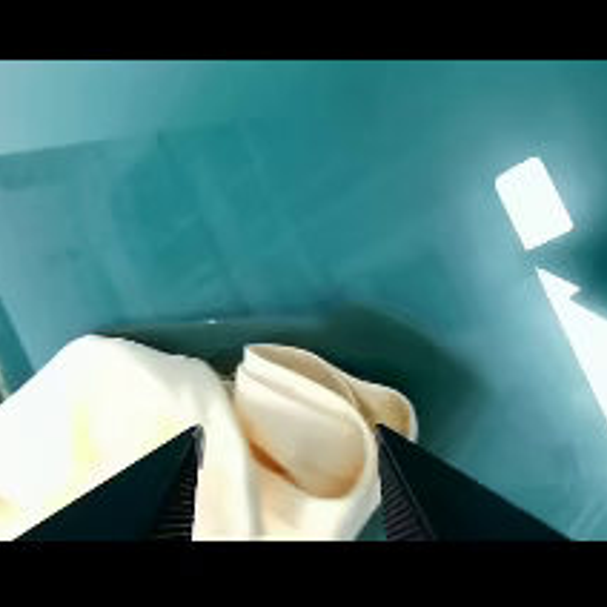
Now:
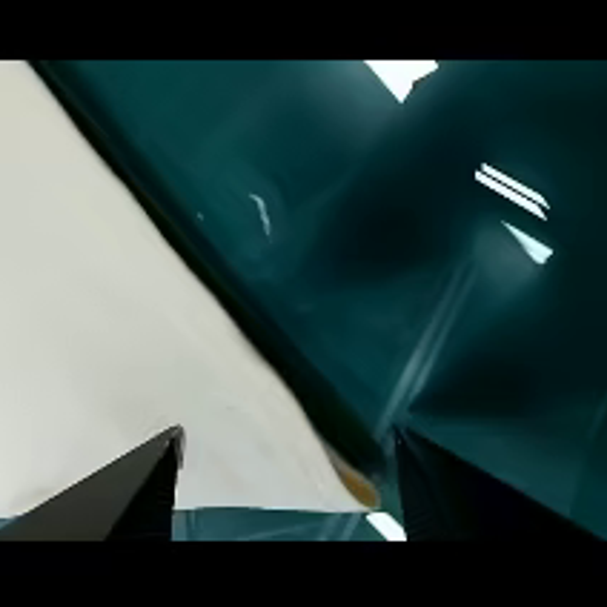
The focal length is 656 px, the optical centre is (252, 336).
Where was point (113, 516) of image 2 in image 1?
on the gripper
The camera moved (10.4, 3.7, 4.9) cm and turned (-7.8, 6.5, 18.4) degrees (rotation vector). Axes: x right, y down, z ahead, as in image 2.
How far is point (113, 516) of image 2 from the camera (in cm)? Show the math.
In image 1: it moves with the camera, so can't triangulate
Depth by eye ~ 12.0 cm
